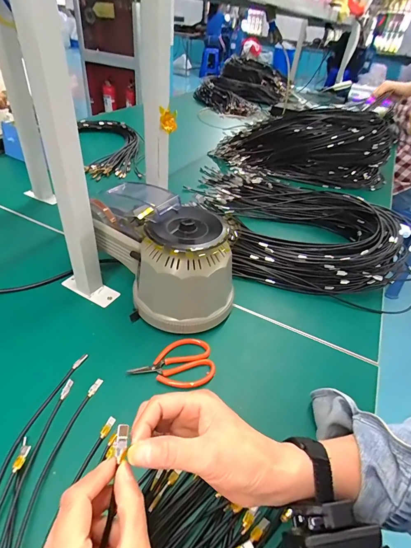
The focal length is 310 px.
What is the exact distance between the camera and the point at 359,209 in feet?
2.26

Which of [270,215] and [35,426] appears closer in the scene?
[35,426]

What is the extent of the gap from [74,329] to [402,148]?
1.57 metres

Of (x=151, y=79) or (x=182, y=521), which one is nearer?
(x=182, y=521)

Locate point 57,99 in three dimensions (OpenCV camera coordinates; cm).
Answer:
(-15.8, -18.6, 32.8)

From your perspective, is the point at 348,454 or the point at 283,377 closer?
the point at 348,454

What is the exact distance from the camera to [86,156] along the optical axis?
1.12m

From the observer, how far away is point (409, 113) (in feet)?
4.21

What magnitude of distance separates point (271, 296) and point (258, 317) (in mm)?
86

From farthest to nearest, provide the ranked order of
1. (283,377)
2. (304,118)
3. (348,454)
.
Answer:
(304,118) > (283,377) > (348,454)

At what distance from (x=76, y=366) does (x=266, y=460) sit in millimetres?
281

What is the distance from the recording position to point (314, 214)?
30.19 inches

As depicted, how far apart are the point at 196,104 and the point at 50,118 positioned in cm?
168.0

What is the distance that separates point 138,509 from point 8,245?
2.027 ft

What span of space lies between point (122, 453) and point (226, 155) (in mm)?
1028

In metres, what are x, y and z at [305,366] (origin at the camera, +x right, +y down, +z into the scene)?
(0.149, 0.137, 0.459)

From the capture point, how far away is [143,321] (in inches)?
18.56

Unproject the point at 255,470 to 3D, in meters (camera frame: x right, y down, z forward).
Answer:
(0.036, 0.139, 0.217)

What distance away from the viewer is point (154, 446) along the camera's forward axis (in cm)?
21.2

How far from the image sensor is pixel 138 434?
0.733 ft

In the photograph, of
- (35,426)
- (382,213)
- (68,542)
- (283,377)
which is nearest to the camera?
(68,542)

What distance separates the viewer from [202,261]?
413mm

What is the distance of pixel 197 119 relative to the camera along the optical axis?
4.974ft
